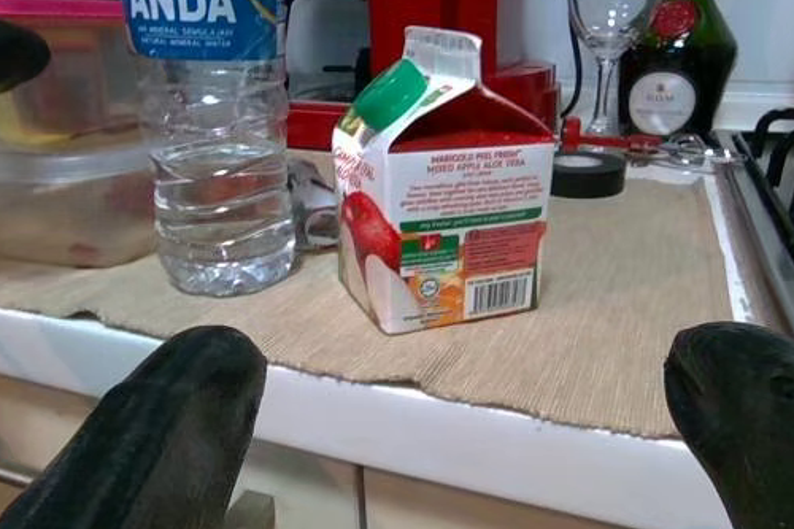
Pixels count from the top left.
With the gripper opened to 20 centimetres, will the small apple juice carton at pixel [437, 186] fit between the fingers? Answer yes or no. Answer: yes
